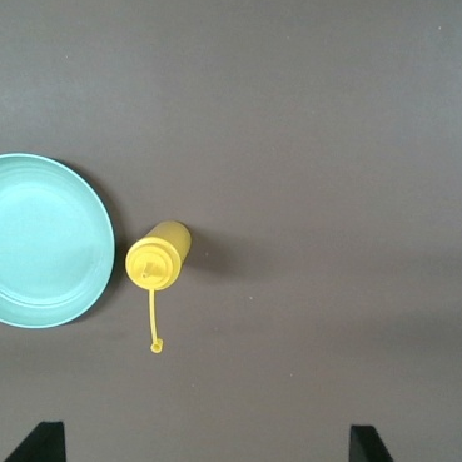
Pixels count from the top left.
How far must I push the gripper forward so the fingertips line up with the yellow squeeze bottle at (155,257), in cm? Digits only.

25.4

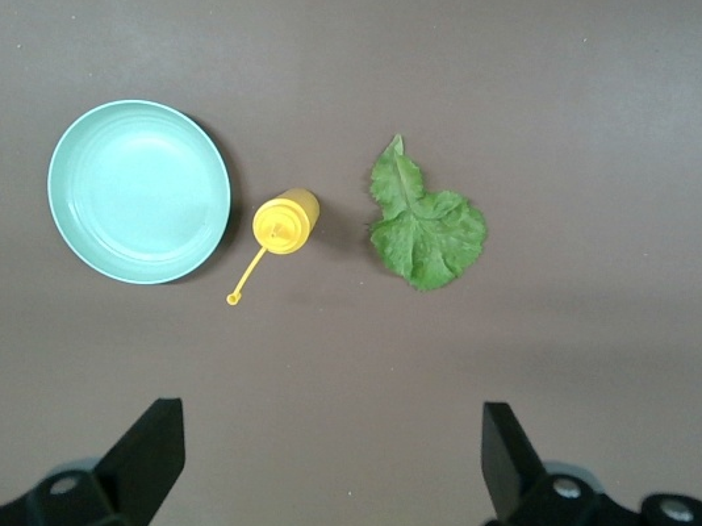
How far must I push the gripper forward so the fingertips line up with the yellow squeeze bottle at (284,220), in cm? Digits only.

26.1

